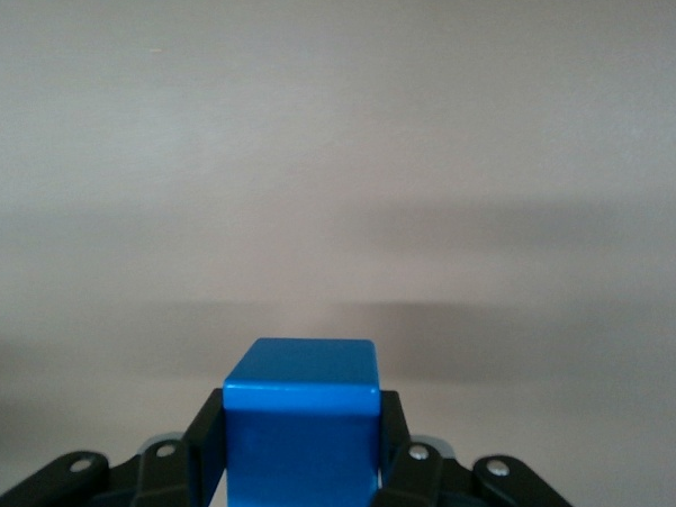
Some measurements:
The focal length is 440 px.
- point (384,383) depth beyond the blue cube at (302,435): 15.7 centimeters
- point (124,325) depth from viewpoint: 30.0 centimeters
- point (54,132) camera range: 27.6 centimeters
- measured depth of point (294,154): 26.8 centimeters
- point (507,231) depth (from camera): 26.8 centimeters
